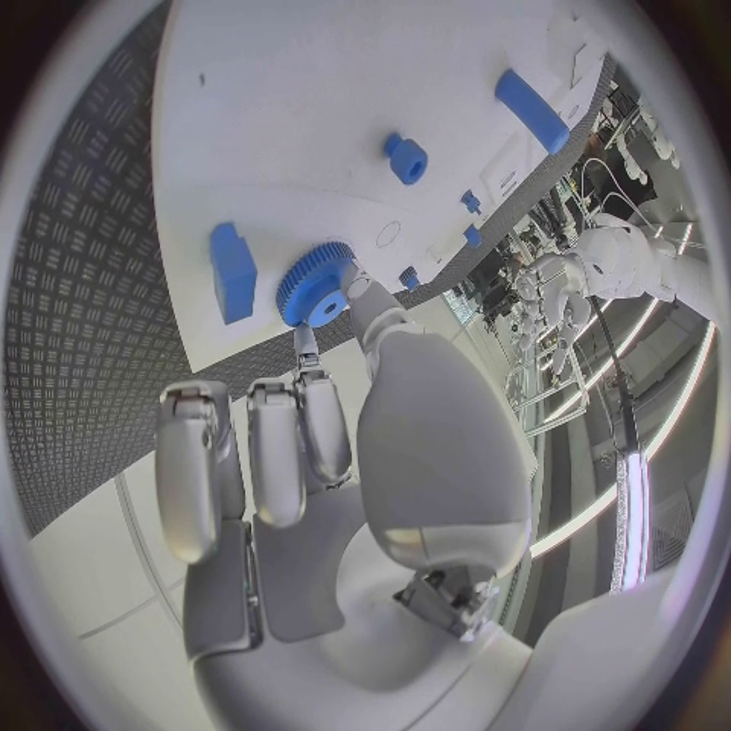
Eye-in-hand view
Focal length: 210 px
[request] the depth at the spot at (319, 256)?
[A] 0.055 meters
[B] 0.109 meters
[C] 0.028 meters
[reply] [B] 0.109 meters
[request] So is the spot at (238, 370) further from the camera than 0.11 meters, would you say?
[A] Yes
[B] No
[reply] [A] Yes
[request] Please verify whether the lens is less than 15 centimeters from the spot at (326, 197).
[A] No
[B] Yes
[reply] [B] Yes
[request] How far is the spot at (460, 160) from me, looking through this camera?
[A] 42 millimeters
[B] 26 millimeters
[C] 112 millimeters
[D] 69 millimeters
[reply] [C] 112 millimeters
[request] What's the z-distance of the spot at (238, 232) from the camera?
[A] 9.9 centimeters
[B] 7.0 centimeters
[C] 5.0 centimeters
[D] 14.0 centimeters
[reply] [B] 7.0 centimeters
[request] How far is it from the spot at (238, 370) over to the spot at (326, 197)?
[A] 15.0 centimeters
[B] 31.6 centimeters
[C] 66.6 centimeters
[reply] [A] 15.0 centimeters
